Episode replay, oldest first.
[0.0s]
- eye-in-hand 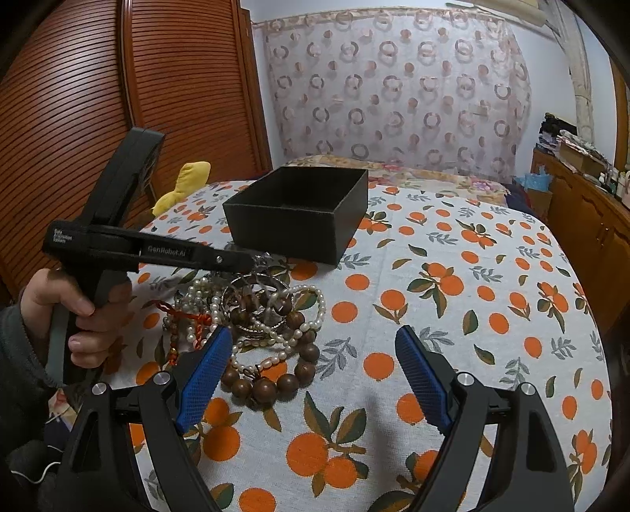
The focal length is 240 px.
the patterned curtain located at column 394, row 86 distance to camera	148.7 centimetres
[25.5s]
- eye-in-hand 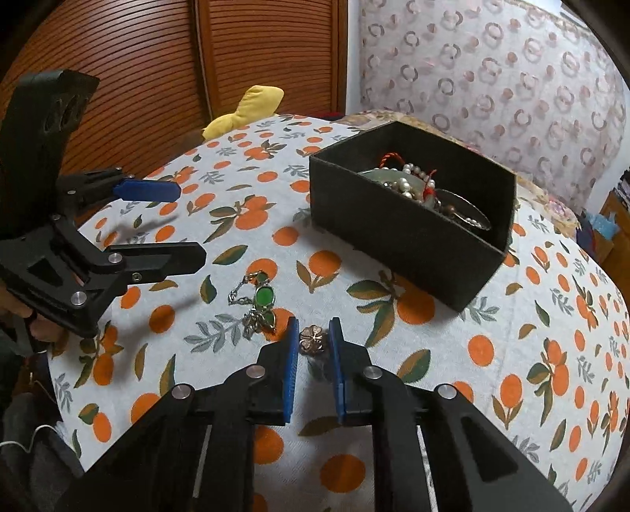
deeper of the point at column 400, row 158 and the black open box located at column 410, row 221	the point at column 400, row 158
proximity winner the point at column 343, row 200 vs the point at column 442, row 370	the point at column 442, row 370
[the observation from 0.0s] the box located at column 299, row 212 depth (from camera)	20.7 centimetres
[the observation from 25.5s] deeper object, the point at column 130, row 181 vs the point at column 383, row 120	the point at column 383, row 120
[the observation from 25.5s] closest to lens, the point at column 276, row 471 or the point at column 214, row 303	the point at column 276, row 471
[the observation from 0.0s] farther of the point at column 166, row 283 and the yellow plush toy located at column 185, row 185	the yellow plush toy located at column 185, row 185
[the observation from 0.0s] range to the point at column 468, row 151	155.0 centimetres
